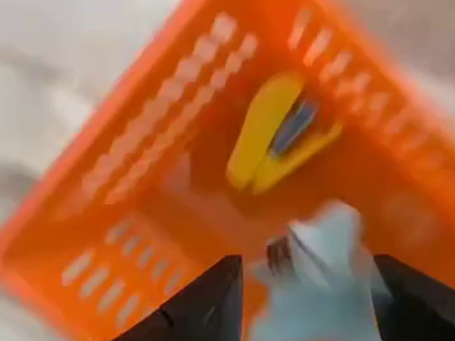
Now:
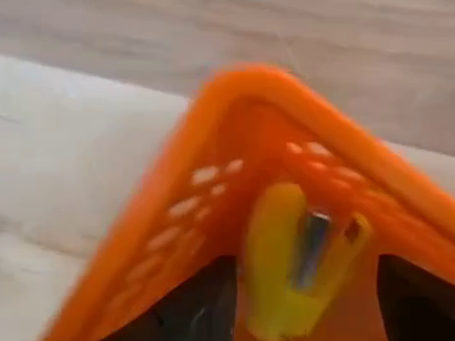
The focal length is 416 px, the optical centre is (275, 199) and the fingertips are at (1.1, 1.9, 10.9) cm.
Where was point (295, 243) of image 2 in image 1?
[283, 124]
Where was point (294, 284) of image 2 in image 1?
[273, 153]
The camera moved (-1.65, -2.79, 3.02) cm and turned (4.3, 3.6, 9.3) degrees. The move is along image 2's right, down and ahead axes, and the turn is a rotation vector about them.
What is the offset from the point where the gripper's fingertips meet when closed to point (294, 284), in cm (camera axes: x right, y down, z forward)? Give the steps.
Same point in image 1: (273, 153)
Lens distortion: small
Corrected for the turn = (273, 153) rotated by (-4.3, -3.6, -9.3) degrees = (242, 187)
Shift in y = 187 - 284 = -97 px
Pixels from centre = 187 - 199 = -12 px
Depth = (focal length * move down - pixels from centre * move ahead) / shift = (416 * (-2.79) - (-12) * 3.02) / (-97) = (-1160.64 - (-36.24)) / (-97) = -1124.4 / (-97) = 11.6 cm
Right of the camera = (x - centre x) * depth / focal length = (294 - 275) * 11.6 / 416 = 0.5 cm
Down from the camera = (y - centre y) * depth / focal length = (284 - 199) * 11.6 / 416 = 2.4 cm
Offset = (right, down, depth) - fingertips = (0.5, 2.4, 11.6) - (1.1, 1.9, 10.9) = (-0.6, 0.5, 0.7) cm
Between the fingers? yes
